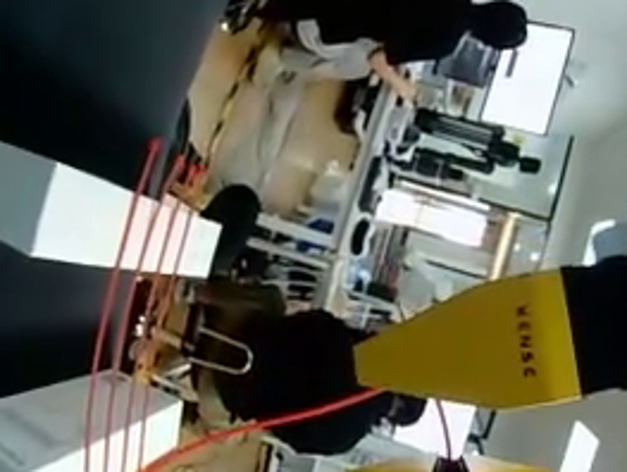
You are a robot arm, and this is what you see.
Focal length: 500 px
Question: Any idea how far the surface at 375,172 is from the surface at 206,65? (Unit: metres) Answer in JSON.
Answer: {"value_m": 0.83}

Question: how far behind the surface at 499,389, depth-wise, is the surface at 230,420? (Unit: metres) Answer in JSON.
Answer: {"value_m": 1.65}

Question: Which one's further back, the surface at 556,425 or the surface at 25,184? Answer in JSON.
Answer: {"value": "surface at 556,425"}

